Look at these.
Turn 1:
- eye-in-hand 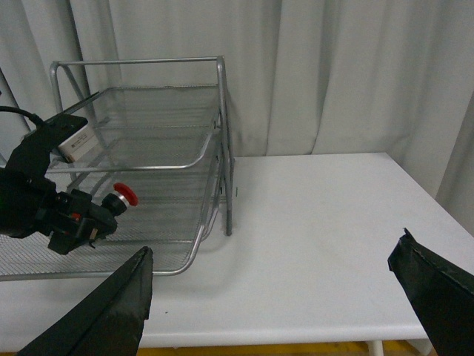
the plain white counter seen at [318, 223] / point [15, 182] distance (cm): 43.2
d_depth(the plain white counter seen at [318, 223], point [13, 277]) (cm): 22.8
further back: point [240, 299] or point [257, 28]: point [257, 28]
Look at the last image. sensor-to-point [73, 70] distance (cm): 61.6
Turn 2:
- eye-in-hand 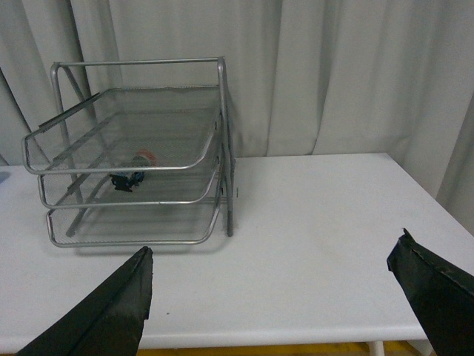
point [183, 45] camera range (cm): 58.9
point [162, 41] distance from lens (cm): 58.4
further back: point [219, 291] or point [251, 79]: point [251, 79]
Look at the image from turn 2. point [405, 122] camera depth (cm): 67.5
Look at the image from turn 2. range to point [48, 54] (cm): 59.6
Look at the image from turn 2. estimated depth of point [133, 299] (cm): 8.3
